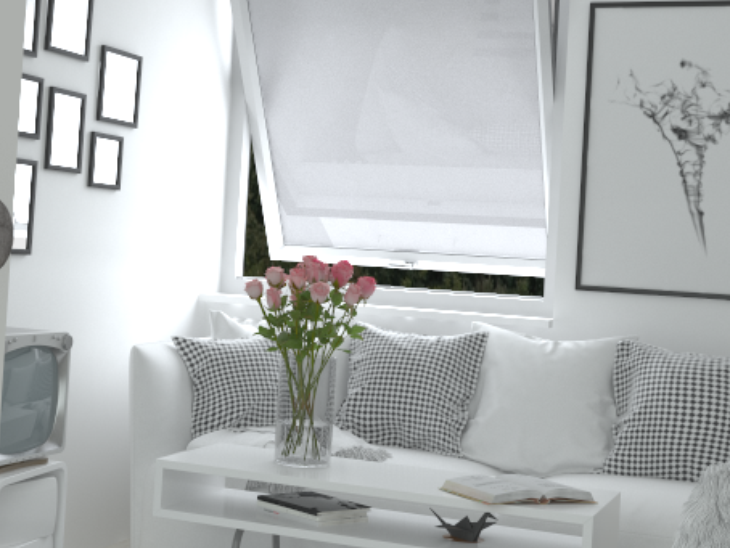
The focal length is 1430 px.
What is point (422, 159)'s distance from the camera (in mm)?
5922

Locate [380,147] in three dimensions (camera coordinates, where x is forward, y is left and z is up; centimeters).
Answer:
(595, -6, 53)

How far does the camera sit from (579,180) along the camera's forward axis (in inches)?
213

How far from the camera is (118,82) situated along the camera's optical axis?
5026 millimetres

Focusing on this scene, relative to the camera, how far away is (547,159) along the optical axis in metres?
5.72

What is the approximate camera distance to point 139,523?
4824 millimetres

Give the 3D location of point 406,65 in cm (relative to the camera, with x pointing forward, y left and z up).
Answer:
(573, -16, 84)

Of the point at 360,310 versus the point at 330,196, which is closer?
the point at 360,310

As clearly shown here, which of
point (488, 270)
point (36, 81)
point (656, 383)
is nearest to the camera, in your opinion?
point (36, 81)

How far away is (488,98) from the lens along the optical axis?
5696 mm

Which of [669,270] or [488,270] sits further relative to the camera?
[488,270]

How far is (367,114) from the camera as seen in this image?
5.89 metres

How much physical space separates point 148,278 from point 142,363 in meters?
0.62

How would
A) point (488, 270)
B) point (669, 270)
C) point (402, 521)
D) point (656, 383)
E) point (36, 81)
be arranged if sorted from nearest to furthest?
point (402, 521), point (36, 81), point (656, 383), point (669, 270), point (488, 270)

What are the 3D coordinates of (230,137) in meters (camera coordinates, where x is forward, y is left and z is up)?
(6.01, 0.57, 0.58)

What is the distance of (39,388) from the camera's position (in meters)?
3.94

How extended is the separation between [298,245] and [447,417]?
159 centimetres

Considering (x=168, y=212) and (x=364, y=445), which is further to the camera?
(x=168, y=212)

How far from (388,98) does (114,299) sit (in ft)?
4.80

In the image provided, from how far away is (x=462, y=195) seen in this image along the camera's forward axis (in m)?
5.95

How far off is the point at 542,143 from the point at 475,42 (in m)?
0.49

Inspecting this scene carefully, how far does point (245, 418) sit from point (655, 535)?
4.90 feet

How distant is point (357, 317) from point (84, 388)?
122cm
